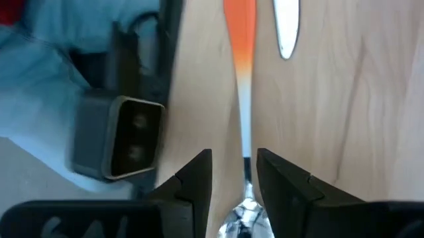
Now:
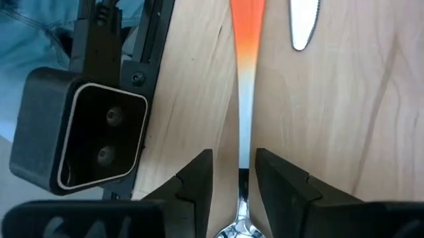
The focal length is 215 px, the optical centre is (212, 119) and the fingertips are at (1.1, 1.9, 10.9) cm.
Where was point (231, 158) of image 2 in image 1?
[236, 149]
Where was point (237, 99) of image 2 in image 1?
[237, 101]
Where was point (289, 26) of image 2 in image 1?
[276, 40]
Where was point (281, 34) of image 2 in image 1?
[271, 46]
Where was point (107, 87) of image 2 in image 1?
[138, 100]
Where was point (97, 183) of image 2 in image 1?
[133, 174]
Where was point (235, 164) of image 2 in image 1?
[239, 154]
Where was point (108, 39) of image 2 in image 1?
[131, 60]
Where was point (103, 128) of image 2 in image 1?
[134, 132]
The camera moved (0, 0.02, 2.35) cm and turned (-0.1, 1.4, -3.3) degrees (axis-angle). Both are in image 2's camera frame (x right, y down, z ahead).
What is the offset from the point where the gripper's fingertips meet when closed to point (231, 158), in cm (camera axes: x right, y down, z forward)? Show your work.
Same point in image 1: (236, 149)
Lens distortion: small
Without the rotation = (236, 149) rotated by (0.1, -1.4, 3.3) degrees = (229, 150)
Parallax in y = 150 - 158 = -8 px, too small to triangulate
Estimated depth ≈ 11.2 cm
Right of the camera = (x - centre x) * depth / focal length = (231 - 212) * 11.2 / 215 = 1.0 cm
Down from the camera = (y - centre y) * depth / focal length = (158 - 119) * 11.2 / 215 = 2.0 cm
From the fingertips = (right, down, depth) - fingertips = (1.0, 2.0, 11.2) - (1.1, 1.9, 10.9) = (-0.1, 0.1, 0.3) cm
Between the fingers? yes
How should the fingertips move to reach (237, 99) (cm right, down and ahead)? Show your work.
Same point in image 1: (237, 101)
Lens distortion: small
Without the rotation = (237, 101) rotated by (0.1, -1.4, 3.3) degrees = (233, 102)
Parallax in x = 233 - 237 = -4 px, too small to triangulate
Estimated depth ≈ 11.1 cm
Right of the camera = (x - centre x) * depth / focal length = (237 - 212) * 11.1 / 215 = 1.3 cm
Down from the camera = (y - centre y) * depth / focal length = (99 - 119) * 11.1 / 215 = -1.0 cm
From the fingertips = (right, down, depth) - fingertips = (1.3, -1.0, 11.1) - (1.1, 1.9, 10.9) = (0.2, -2.9, 0.2) cm
Between the fingers? no
